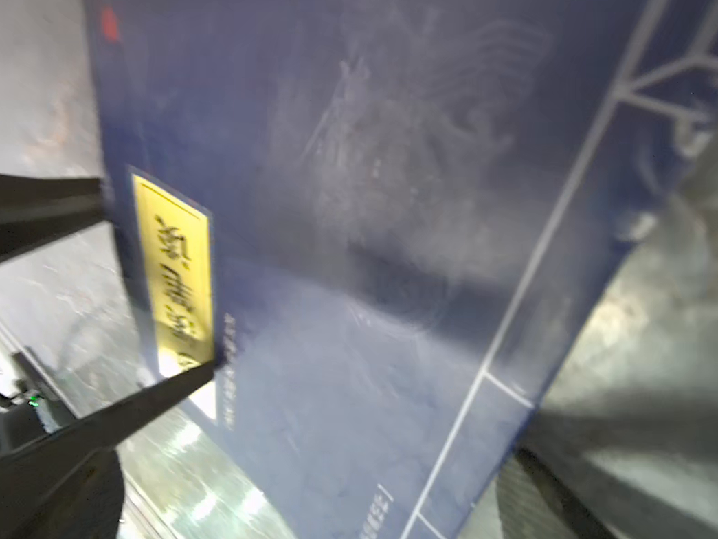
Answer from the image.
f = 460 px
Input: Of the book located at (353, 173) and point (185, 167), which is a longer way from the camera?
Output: Point (185, 167).
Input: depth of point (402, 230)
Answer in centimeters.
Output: 8.9 centimeters.
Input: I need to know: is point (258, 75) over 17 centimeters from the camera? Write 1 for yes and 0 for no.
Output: 0
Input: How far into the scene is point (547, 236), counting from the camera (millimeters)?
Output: 76 millimeters.
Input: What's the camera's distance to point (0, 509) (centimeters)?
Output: 11.1 centimeters.
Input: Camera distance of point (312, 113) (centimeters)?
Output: 8.5 centimeters.
